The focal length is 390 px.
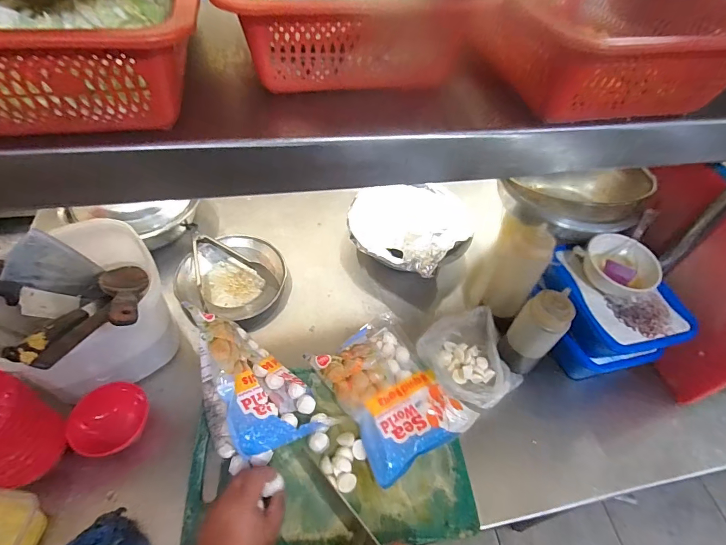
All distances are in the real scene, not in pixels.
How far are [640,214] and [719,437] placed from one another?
0.395 metres

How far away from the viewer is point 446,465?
0.577 metres

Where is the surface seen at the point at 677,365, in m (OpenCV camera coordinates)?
(0.531, 0.156, 0.660)

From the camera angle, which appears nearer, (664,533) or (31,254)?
(31,254)

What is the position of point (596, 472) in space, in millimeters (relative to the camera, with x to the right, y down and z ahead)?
(353, 302, 591)

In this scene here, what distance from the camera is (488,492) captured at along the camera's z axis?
0.576 metres

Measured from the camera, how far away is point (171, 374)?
649 mm

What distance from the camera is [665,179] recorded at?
2.162 ft

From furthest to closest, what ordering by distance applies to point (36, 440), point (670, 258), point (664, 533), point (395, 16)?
point (664, 533), point (670, 258), point (36, 440), point (395, 16)

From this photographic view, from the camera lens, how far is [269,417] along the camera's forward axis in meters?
0.568

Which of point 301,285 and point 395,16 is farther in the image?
point 301,285

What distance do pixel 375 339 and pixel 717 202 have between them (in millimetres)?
545

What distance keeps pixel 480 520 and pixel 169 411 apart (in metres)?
0.480

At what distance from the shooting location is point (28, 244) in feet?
1.892

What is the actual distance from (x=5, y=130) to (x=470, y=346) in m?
0.679

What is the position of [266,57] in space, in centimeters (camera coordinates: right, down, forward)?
(-7.5, -16.7, 30.6)

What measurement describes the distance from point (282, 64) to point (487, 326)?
55.9cm

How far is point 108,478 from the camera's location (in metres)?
0.546

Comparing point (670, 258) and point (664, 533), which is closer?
point (670, 258)

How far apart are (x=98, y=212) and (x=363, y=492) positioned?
693 millimetres

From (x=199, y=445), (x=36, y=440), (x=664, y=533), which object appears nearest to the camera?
(x=36, y=440)

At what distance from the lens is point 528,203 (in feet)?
2.186

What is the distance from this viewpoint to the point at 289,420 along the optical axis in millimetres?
600
